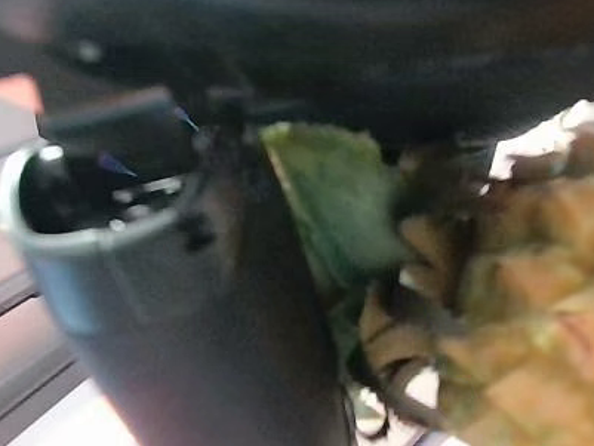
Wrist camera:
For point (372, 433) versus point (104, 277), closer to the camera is point (104, 277).
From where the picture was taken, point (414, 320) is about 8 cm away.
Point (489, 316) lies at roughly 7 cm from the camera.
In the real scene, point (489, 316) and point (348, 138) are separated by 4 cm, point to point.
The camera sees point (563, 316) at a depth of 6 cm.
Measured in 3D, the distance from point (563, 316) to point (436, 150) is 3 cm.
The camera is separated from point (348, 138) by 7 cm.
